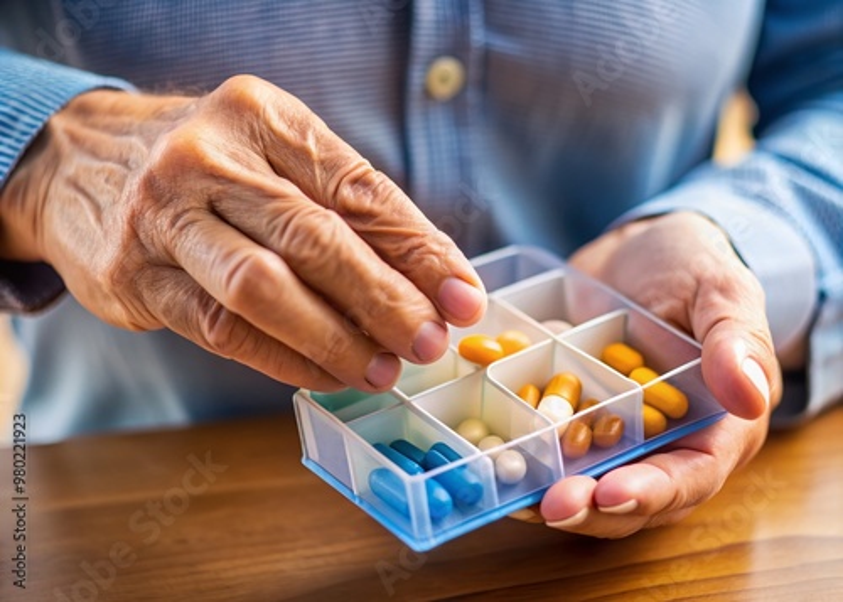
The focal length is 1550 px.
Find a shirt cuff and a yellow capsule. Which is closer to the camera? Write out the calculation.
Shirt cuff: at (756, 252), depth ≈ 55.8 cm
Yellow capsule: at (661, 393), depth ≈ 49.9 cm
Compare the depths: 49.9 < 55.8
Answer: yellow capsule
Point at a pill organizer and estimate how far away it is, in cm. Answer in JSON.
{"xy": [496, 402], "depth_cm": 49.8}
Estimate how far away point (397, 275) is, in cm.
45.5
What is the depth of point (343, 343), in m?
0.453
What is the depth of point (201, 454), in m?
0.557
